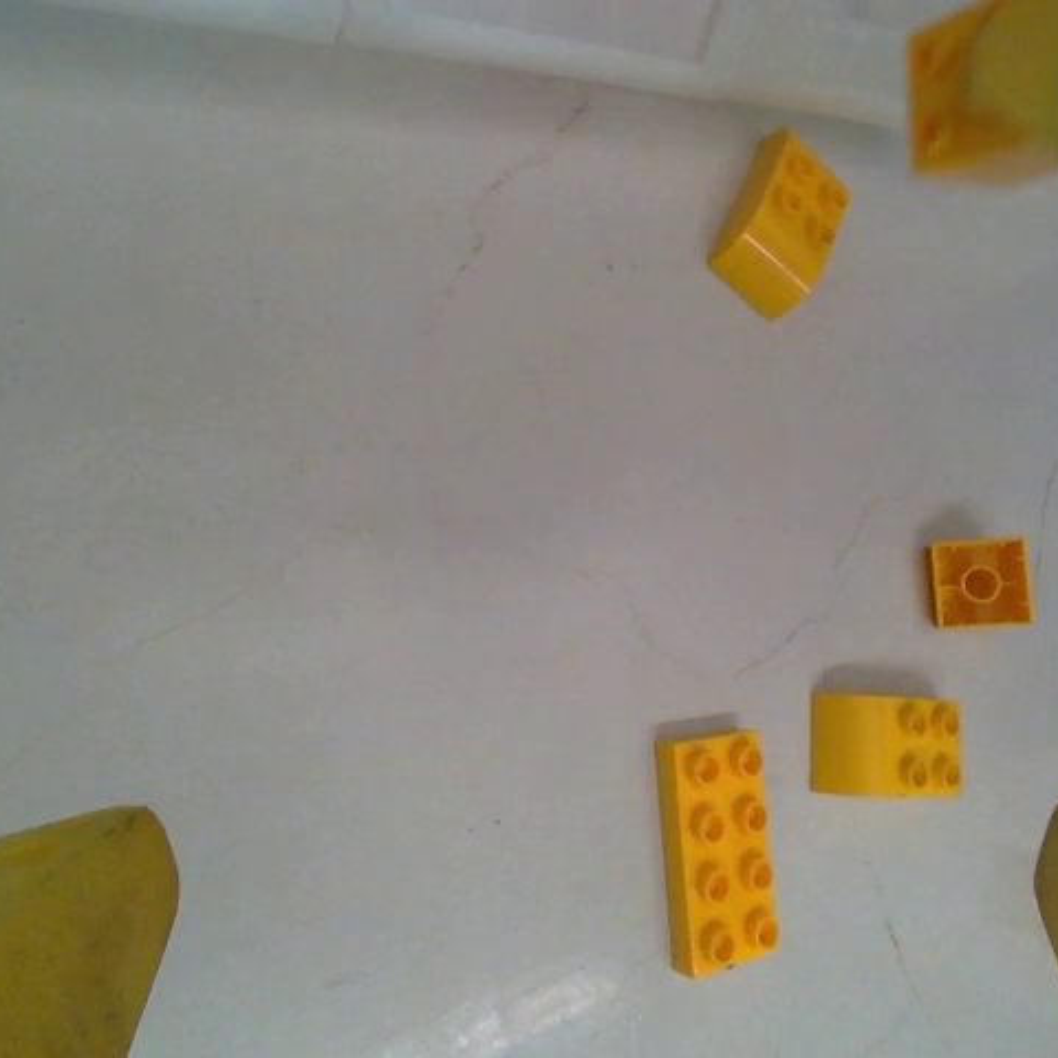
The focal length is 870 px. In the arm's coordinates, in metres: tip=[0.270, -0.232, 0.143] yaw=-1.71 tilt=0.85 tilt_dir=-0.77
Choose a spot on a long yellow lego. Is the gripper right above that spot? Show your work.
Long yellow lego: at (715, 851)
Where the gripper would land: (299, 777)
Gap right in the image ≈ 0.113 m
Gap up in the image ≈ -0.026 m
Image right, in the arm's axes = (cos(yaw), sin(yaw)) = (cos(-1.71), sin(-1.71)) = (-0.139, -0.990)
Image up, in the arm's axes = (-sin(yaw), cos(yaw)) = (0.990, -0.139)
Move = gap right × image right + gap up × image up = 0.113 × (-0.139, -0.990) + (-0.026) × (0.990, -0.139) = (-0.041, -0.108) m
New position = tip + move = (0.270, -0.232) + (-0.041, -0.108) = (0.229, -0.340) m
Distance to move = √((-0.041)² + (-0.108)²) = 0.116 m
Lined up (within 0.02 m)? 0.116 ≥ 0.02, so no
